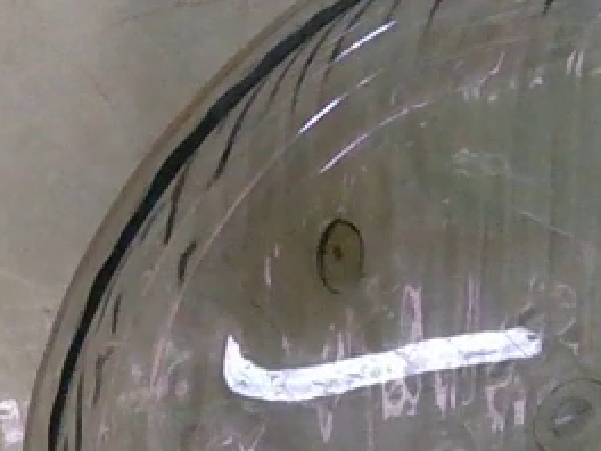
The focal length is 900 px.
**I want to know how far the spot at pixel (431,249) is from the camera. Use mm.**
It's roughly 108mm from the lens.

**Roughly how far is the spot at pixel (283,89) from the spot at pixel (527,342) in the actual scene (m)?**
It comes to 0.050m.

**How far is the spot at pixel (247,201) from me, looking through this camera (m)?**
Around 0.097m.

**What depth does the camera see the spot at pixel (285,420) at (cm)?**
The camera is 11.0cm from the spot at pixel (285,420).

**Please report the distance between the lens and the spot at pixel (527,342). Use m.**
The depth is 0.119m.

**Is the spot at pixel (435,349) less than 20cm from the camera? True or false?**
True

